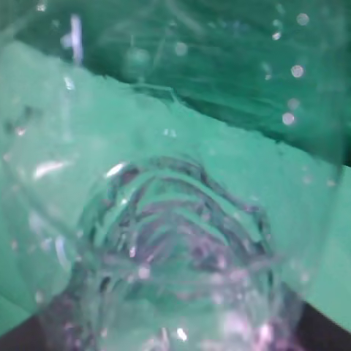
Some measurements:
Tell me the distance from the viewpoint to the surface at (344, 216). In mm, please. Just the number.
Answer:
422
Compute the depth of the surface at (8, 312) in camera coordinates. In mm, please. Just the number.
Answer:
337
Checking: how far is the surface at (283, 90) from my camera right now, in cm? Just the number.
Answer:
49.4
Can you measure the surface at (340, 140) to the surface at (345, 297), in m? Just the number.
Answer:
0.222
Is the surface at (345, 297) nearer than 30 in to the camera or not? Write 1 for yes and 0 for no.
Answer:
1
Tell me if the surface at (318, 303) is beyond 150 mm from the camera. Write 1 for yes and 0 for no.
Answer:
1
